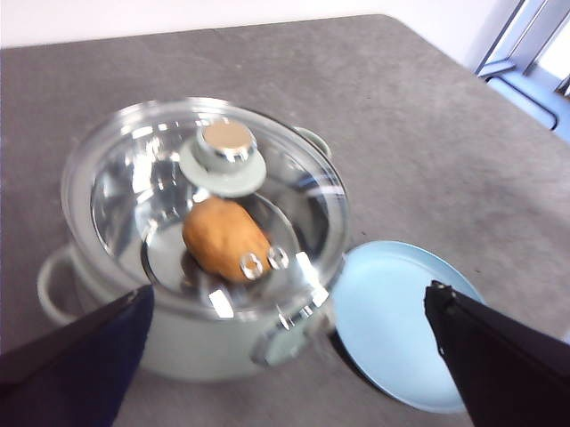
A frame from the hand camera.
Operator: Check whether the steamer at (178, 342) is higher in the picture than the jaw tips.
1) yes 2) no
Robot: 2) no
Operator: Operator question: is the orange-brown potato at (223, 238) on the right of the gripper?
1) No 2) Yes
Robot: 1) No
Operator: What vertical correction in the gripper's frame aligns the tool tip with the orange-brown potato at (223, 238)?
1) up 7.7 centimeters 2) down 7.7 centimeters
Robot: 2) down 7.7 centimeters
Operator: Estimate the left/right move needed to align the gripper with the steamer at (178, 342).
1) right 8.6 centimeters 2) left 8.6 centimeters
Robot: 2) left 8.6 centimeters
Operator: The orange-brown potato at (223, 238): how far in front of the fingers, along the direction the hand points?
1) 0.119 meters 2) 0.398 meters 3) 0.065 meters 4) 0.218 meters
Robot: 4) 0.218 meters
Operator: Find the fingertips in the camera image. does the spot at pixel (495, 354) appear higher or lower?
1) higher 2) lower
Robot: 2) lower
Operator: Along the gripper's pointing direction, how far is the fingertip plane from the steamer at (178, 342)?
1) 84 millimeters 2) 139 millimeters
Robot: 2) 139 millimeters
